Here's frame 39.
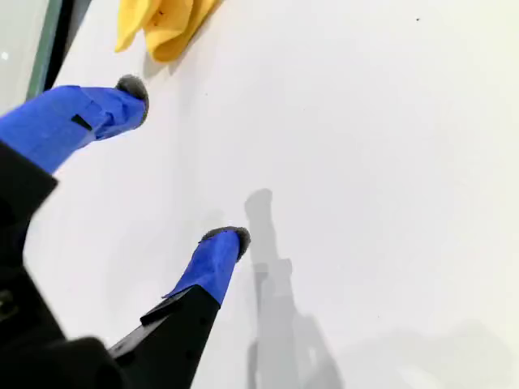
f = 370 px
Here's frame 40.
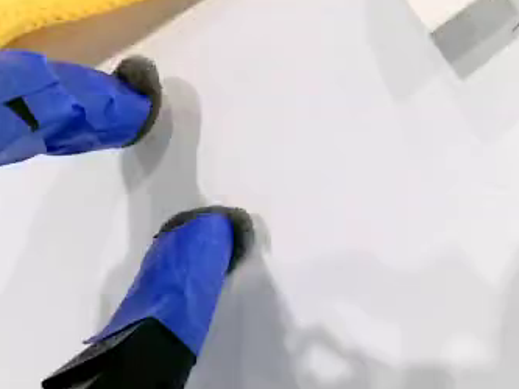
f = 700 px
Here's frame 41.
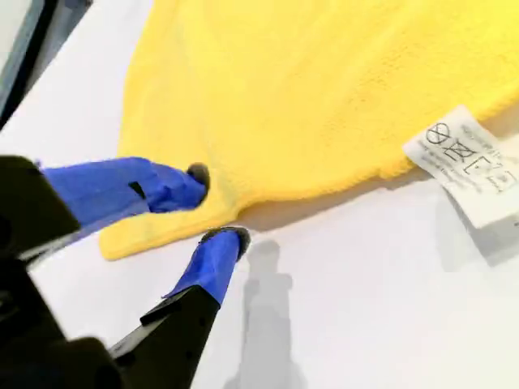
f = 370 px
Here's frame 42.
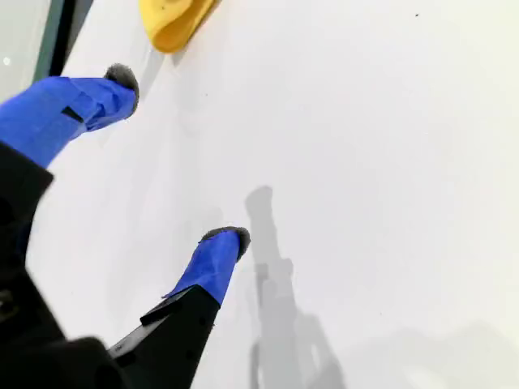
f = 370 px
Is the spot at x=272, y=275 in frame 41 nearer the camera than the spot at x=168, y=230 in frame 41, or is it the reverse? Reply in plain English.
Between the spot at x=168, y=230 in frame 41 and the spot at x=272, y=275 in frame 41, the nearer to the camera turns out to be the spot at x=272, y=275 in frame 41.
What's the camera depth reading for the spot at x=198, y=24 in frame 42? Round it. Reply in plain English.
The spot at x=198, y=24 in frame 42 is at a depth of 27 centimetres.
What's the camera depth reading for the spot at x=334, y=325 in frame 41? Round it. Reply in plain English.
Along the camera's viewing axis, the spot at x=334, y=325 in frame 41 is 15 centimetres out.
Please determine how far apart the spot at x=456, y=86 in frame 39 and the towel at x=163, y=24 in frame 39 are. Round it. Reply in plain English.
The distance separating the spot at x=456, y=86 in frame 39 and the towel at x=163, y=24 in frame 39 is roughly 22 centimetres.
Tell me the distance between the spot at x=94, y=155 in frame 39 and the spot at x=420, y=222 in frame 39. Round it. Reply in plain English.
The distance from the spot at x=94, y=155 in frame 39 to the spot at x=420, y=222 in frame 39 is 34 centimetres.
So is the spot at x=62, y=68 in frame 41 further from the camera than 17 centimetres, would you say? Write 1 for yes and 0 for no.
1
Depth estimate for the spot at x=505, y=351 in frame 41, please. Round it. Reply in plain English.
The photo places the spot at x=505, y=351 in frame 41 at a depth of 11 centimetres.
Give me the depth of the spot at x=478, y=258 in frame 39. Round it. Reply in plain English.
The photo places the spot at x=478, y=258 in frame 39 at a depth of 12 centimetres.
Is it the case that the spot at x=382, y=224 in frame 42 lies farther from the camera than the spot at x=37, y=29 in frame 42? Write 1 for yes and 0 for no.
0
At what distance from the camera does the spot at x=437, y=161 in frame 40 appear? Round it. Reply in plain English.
Relative to the camera, the spot at x=437, y=161 in frame 40 sits at a depth of 14 centimetres.
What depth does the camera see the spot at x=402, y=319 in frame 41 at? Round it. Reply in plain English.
From the lens, the spot at x=402, y=319 in frame 41 is about 13 centimetres away.
